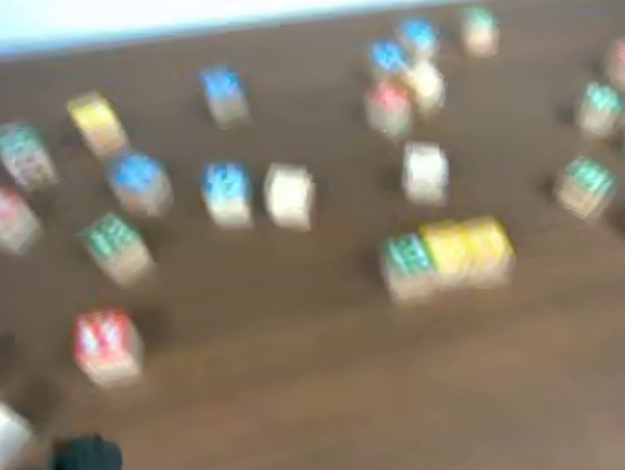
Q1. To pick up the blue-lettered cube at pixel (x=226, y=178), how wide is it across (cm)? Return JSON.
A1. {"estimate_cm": 3.8}

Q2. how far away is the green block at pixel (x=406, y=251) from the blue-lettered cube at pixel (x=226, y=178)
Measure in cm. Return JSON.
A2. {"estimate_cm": 16.1}

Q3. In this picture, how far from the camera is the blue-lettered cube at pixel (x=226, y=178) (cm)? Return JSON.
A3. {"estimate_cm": 43.7}

